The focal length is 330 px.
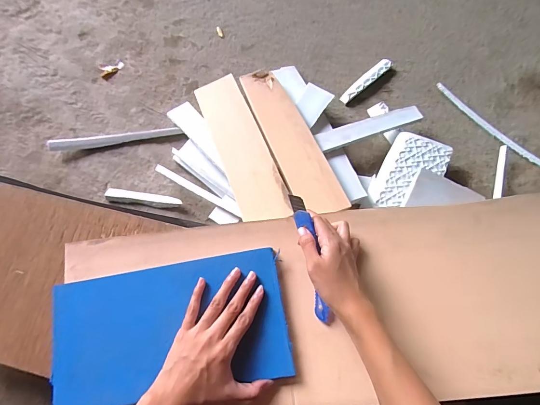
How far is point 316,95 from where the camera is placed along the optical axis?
555mm

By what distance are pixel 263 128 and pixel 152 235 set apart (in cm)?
23.3

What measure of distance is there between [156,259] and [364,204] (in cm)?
31.5

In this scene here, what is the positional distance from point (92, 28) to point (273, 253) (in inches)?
23.24

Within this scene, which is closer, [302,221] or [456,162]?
[302,221]

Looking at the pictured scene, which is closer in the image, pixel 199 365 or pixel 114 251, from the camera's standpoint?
pixel 199 365

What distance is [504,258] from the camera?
1.403 ft

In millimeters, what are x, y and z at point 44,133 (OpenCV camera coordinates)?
(-407, -124, 595)

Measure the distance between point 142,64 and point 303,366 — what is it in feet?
1.929

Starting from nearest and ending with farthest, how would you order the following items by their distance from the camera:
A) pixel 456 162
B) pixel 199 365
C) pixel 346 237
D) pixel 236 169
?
pixel 199 365 < pixel 346 237 < pixel 236 169 < pixel 456 162

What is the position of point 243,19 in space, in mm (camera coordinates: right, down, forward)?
(-52, -360, 651)

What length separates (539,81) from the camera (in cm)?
58.6

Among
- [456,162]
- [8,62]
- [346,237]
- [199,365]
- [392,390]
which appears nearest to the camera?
[392,390]

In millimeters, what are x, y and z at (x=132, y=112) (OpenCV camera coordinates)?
(-249, -164, 599)

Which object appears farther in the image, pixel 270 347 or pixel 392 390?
pixel 270 347

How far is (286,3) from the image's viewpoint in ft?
2.176

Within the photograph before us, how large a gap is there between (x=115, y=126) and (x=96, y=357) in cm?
38.1

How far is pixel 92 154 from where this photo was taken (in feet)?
1.892

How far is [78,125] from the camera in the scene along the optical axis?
59.5cm

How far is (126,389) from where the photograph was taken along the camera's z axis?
39.1 centimetres

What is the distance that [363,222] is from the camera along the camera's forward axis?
0.447 m

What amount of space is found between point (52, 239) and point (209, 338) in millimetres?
278

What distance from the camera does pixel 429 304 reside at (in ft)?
1.327
